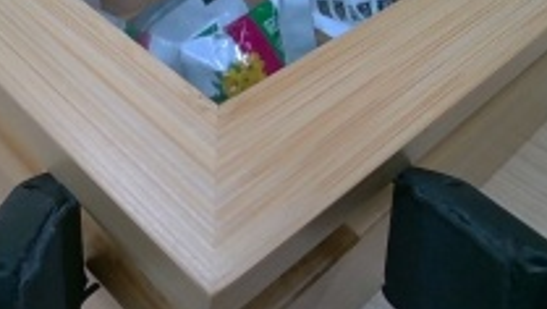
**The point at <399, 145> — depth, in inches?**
3.5 in

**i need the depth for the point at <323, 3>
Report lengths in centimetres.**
17.0 cm

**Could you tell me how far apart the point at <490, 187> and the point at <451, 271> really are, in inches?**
5.7 in

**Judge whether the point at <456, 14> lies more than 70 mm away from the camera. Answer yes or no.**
Yes

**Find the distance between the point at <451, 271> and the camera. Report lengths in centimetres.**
8.3 cm

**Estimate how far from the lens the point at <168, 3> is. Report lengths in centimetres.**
14.6 cm

